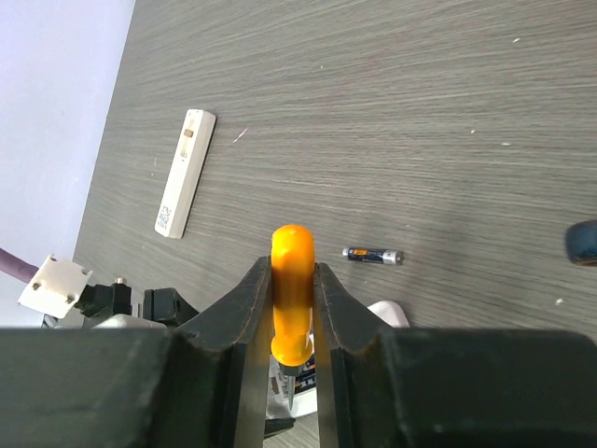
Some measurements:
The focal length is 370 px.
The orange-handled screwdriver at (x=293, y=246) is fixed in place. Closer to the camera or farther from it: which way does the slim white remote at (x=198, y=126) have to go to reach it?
closer
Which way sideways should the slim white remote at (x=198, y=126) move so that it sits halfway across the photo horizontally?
right
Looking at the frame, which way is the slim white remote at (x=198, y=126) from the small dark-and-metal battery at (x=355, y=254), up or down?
up
